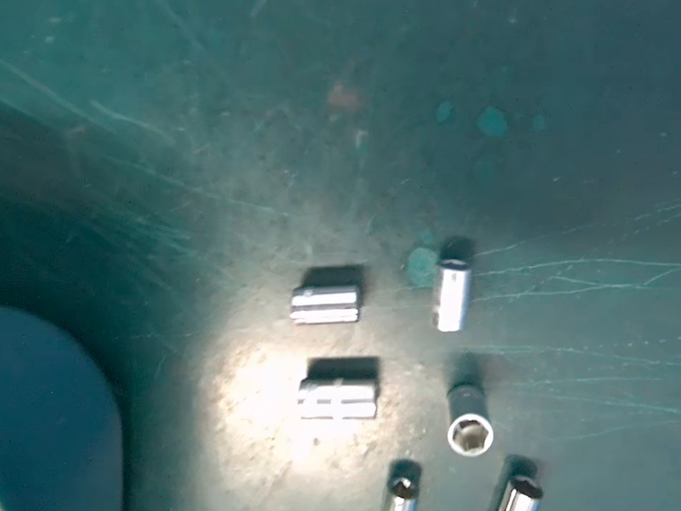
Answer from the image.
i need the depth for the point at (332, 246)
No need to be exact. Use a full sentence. From the viewpoint of this photo, the point at (332, 246) is 158 millimeters away.
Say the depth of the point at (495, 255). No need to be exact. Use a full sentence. The point at (495, 255) appears at a camera distance of 152 millimeters.
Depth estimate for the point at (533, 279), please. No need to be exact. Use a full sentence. The distance from the camera to the point at (533, 279) comes out to 151 millimeters.
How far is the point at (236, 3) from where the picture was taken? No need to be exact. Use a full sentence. Relative to the camera, the point at (236, 3) sits at a depth of 148 millimeters.
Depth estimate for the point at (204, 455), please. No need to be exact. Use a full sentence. The distance from the camera to the point at (204, 455) comes out to 179 millimeters.
